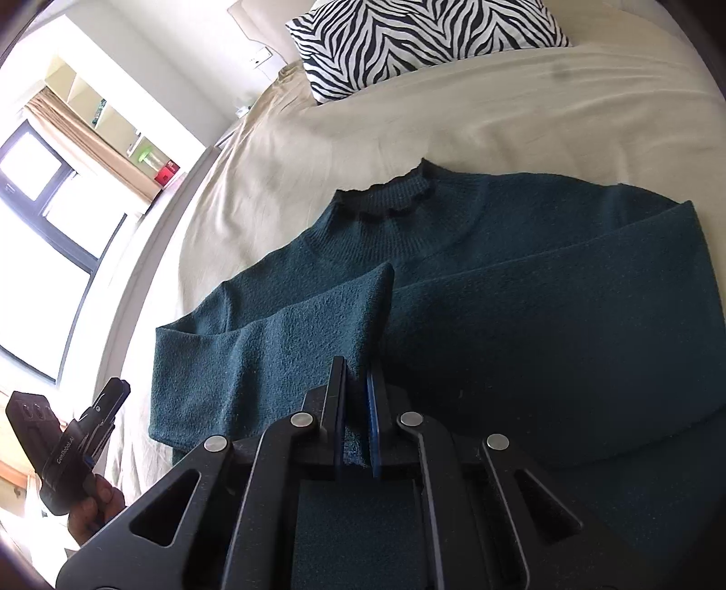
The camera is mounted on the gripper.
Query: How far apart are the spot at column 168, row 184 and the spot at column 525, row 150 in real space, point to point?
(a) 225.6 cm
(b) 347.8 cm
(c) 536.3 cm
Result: a
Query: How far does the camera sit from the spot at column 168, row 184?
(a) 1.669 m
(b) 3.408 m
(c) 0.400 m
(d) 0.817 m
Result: a
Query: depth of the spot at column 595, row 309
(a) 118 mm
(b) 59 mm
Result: a
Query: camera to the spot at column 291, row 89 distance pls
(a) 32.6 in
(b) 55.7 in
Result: a
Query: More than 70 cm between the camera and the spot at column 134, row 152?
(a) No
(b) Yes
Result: b
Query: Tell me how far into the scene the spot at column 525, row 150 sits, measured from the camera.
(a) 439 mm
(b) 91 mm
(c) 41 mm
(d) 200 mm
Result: d
